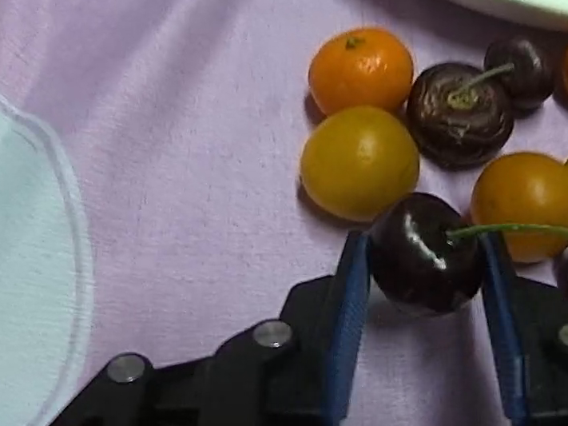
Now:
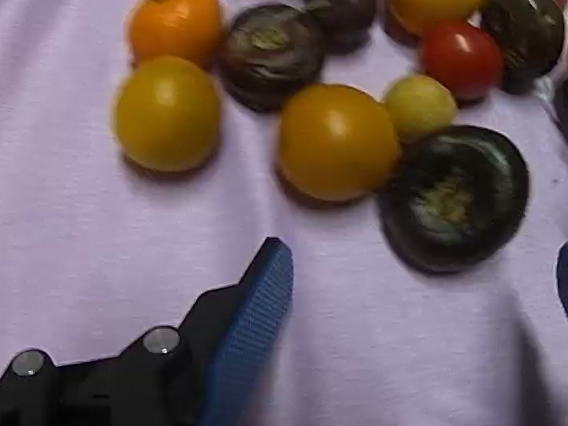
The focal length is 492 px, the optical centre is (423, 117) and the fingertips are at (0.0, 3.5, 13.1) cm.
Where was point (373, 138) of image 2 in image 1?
out of view
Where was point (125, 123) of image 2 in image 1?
[320, 169]
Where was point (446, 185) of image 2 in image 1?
out of view
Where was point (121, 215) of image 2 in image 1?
[301, 260]
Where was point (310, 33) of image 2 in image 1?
[497, 97]
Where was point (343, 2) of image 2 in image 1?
[527, 69]
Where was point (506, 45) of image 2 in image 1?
out of view
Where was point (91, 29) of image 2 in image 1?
[256, 60]
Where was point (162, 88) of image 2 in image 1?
[364, 138]
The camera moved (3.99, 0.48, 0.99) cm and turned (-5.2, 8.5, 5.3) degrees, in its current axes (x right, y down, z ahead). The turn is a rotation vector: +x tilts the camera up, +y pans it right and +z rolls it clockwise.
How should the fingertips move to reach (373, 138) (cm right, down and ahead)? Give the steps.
Match in image 1: out of view, so can't triangulate
Estimated depth ≈ 14.3 cm
Right of the camera = (x - centre x) · depth / focal length = (373 - 423) · 14.3 / 492 = -1.5 cm
Down from the camera = (y - centre y) · depth / focal length = (138 - 117) · 14.3 / 492 = 0.6 cm
Offset = (right, down, depth) - fingertips = (-1.5, 0.6, 14.3) - (0.0, 3.5, 13.1) = (-1.5, -2.9, 1.2) cm
Is that point where the fingertips would close? no
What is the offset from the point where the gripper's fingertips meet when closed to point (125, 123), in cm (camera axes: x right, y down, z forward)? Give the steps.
Match in image 1: (320, 169)
Lens distortion: too large to triangulate
Estimated depth ≈ 12.8 cm
Right of the camera ≈ -8.9 cm
Down from the camera ≈ 0.2 cm
Offset = (right, down, depth) - fingertips = (-8.9, 0.2, 12.8) - (0.0, 3.5, 13.1) = (-8.9, -3.3, -0.3) cm
Is that point where the fingertips would close? no
